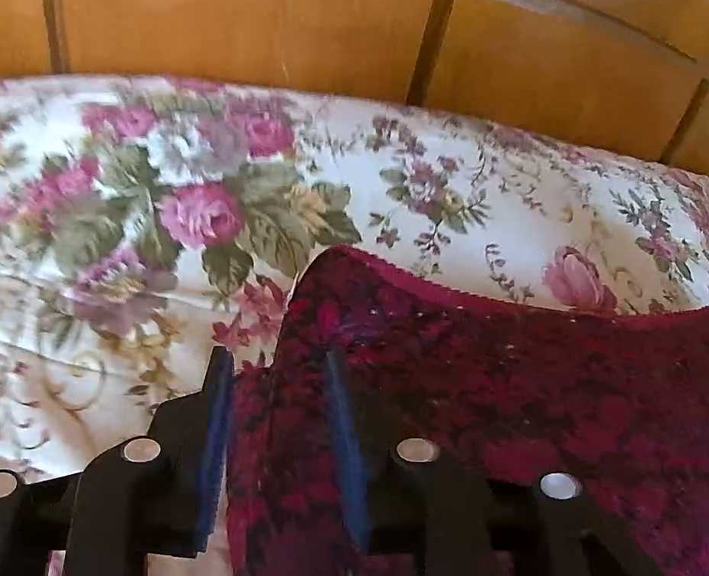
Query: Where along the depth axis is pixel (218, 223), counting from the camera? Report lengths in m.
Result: about 0.285 metres
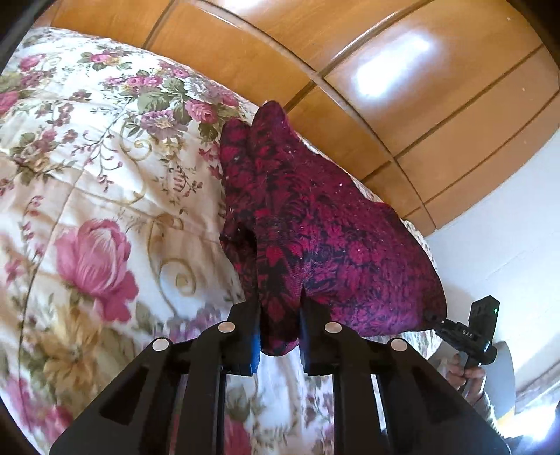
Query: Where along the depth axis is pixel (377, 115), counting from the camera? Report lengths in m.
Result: about 0.510 metres
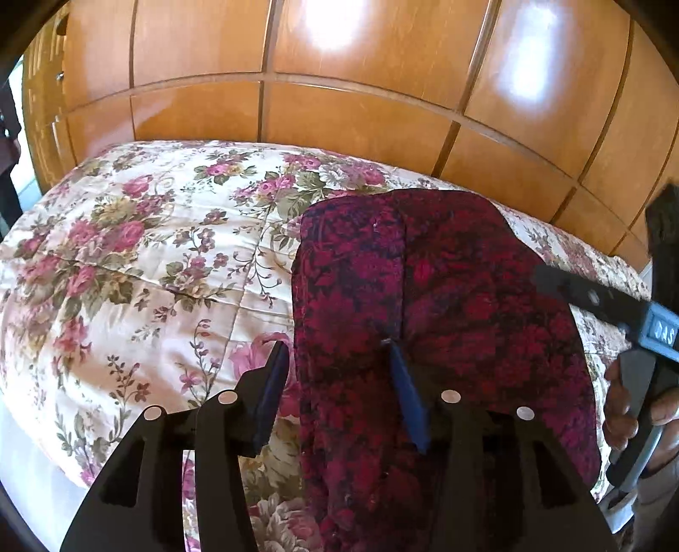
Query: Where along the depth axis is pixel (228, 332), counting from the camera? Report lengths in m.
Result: about 0.207 metres
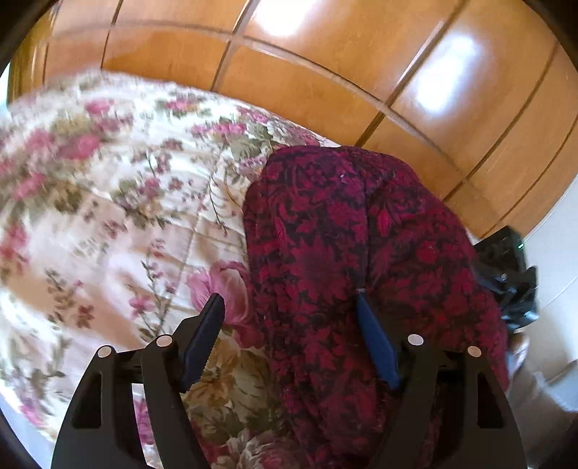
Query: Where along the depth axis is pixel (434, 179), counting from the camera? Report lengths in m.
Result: about 0.586 metres
